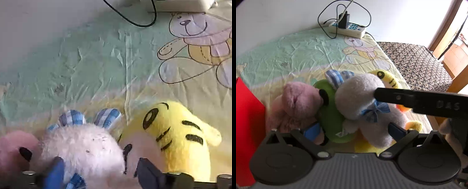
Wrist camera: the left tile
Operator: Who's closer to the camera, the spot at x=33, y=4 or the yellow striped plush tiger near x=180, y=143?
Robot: yellow striped plush tiger near x=180, y=143
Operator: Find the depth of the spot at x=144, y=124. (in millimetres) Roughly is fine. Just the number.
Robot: 191
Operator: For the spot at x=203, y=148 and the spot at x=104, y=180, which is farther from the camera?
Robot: spot at x=203, y=148
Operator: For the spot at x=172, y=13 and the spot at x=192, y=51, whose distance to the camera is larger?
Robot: spot at x=172, y=13
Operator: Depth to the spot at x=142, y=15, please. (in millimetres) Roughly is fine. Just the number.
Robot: 500
